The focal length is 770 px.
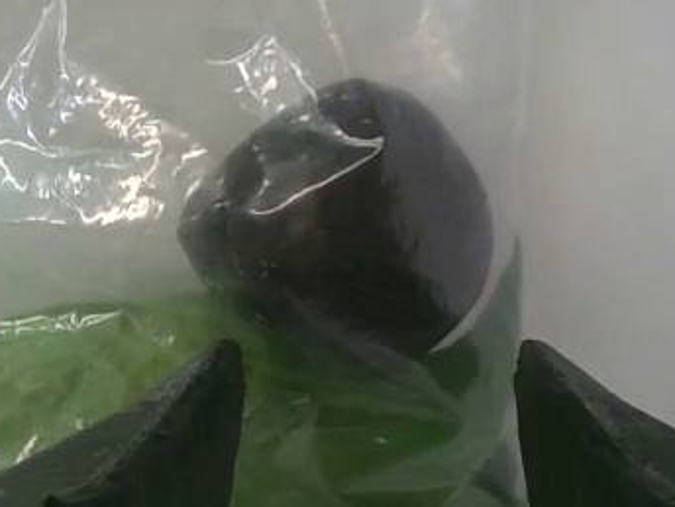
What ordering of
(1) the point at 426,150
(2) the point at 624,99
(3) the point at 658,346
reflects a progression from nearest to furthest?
1. (1) the point at 426,150
2. (2) the point at 624,99
3. (3) the point at 658,346

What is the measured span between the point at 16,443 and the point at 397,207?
0.301 feet

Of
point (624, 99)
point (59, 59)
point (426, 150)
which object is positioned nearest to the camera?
point (426, 150)

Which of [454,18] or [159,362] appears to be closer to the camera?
[159,362]

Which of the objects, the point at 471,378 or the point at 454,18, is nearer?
the point at 471,378

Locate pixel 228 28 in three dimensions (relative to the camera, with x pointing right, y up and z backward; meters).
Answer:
(-0.025, 0.052, -0.180)

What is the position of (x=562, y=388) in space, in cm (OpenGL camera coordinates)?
(3.4, -2.0, -11.3)

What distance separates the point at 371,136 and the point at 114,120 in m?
0.068

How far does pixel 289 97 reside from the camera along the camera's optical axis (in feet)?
0.609

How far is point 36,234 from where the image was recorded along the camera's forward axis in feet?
0.588

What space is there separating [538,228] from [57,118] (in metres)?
0.125

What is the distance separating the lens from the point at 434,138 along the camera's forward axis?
0.151 m

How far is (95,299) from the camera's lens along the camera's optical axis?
7.19 inches

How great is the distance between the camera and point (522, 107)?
7.80 inches

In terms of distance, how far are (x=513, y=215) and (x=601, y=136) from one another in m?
0.032

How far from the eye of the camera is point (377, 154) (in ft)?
0.459

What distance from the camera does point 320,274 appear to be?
5.53 inches

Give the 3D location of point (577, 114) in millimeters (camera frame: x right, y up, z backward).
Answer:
(64, 37, -201)

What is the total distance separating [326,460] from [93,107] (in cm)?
9.4

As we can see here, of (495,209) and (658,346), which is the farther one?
(658,346)

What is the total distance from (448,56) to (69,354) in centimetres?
11.3

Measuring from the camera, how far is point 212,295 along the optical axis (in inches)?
6.18

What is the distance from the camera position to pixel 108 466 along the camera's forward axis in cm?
8.7
